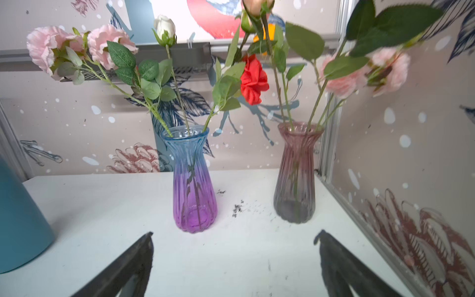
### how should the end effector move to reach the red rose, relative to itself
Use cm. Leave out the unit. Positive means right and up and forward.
(+3.7, +4.5, +26.0)

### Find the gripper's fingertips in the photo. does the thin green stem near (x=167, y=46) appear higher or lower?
higher

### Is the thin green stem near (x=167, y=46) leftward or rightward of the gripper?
left

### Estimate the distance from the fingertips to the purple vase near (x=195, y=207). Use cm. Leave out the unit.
29.8

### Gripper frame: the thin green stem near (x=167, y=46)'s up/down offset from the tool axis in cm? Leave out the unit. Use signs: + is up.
+10.6

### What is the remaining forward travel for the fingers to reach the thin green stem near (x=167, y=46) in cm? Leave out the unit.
39.0

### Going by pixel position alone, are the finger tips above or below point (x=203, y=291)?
above

